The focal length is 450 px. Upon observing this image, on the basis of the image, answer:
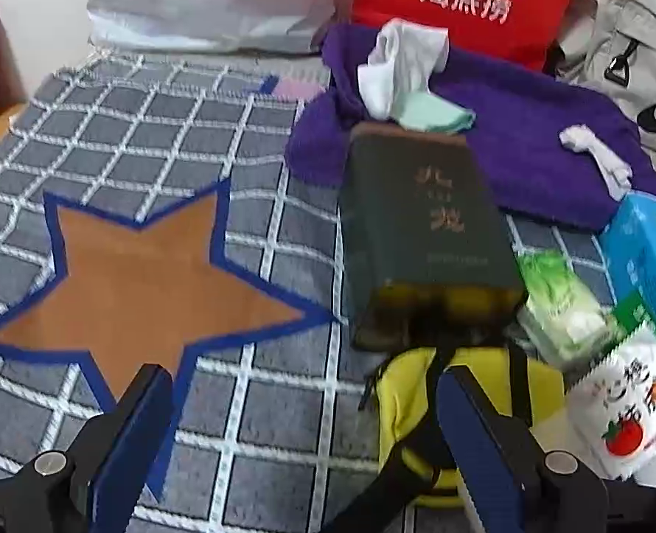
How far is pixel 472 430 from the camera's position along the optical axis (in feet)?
0.303

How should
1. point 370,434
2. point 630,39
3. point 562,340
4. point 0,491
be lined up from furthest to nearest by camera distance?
point 630,39, point 562,340, point 370,434, point 0,491

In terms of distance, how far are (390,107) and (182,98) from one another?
0.569 ft

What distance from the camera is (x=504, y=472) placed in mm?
75

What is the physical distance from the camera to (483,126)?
1.290ft

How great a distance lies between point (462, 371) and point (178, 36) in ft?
1.340

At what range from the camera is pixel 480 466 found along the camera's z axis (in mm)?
85

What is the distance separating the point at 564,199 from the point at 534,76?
0.689 ft

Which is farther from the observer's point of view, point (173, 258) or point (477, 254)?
point (173, 258)

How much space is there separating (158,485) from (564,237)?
1.051 feet

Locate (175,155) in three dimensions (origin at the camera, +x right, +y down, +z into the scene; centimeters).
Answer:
(-11.1, -8.1, 30.9)

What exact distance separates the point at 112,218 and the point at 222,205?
0.233 ft

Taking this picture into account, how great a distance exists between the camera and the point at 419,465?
16.7 cm

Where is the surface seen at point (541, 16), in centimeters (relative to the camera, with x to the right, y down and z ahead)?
(23.2, -26.4, 39.3)

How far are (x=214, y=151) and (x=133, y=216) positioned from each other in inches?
3.29

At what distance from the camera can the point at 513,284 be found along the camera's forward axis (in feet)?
0.655

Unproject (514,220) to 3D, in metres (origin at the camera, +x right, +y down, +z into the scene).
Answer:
(0.141, -0.034, 0.321)

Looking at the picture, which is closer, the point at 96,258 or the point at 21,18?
the point at 96,258

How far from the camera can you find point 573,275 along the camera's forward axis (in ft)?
0.890

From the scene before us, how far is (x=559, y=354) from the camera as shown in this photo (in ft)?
0.741

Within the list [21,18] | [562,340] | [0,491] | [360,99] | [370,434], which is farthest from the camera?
[21,18]

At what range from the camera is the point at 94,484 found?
0.213 ft

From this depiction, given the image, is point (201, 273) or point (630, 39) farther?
point (630, 39)
